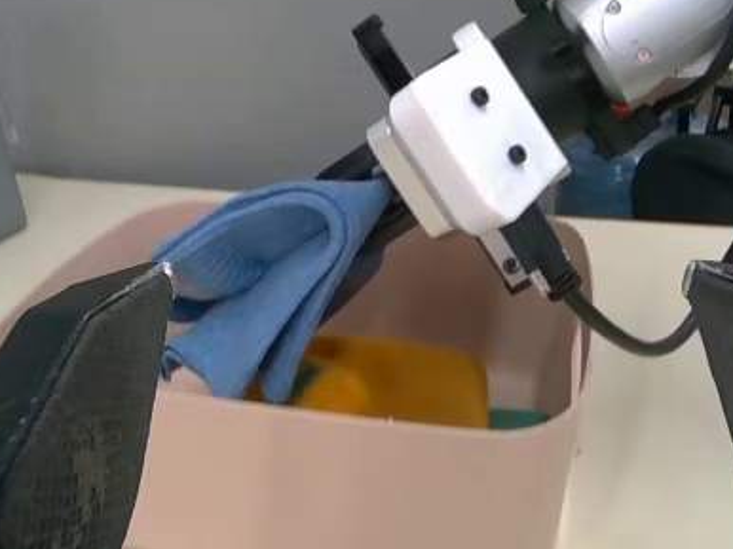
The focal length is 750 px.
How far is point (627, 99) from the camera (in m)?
0.255
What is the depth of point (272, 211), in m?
0.271
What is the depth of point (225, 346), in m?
0.291
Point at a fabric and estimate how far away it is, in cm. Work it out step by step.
Pixel: (261, 266)
Edge pixels: (184, 232), (326, 304)
Size in pixels = sqrt((326 - 184)^2 + (304 - 232)^2) = 159 px
Actual size ≈ 6.0 cm
Depth = focal length * actual size / size in pixels = 750 * 6.0 / 159 = 28.3 cm
